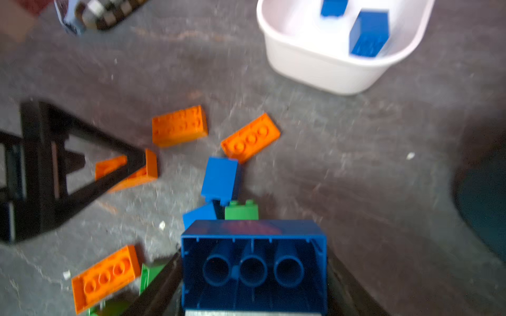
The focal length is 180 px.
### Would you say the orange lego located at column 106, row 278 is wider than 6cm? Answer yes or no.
No

